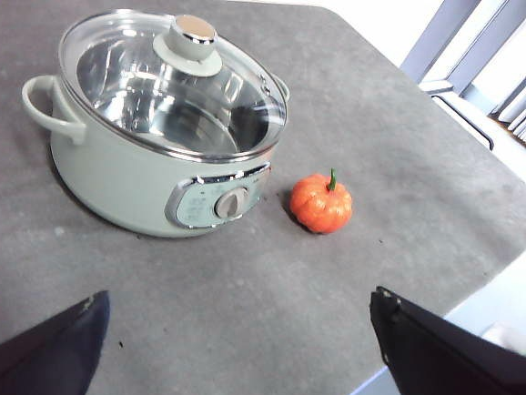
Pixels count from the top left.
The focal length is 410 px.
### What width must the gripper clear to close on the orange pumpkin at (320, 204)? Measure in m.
0.079 meters

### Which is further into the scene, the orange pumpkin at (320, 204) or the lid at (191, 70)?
the orange pumpkin

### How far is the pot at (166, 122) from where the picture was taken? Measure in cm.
53.1 centimeters

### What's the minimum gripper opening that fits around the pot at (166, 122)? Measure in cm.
24.6 centimeters

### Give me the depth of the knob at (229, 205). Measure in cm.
41.8 centimeters

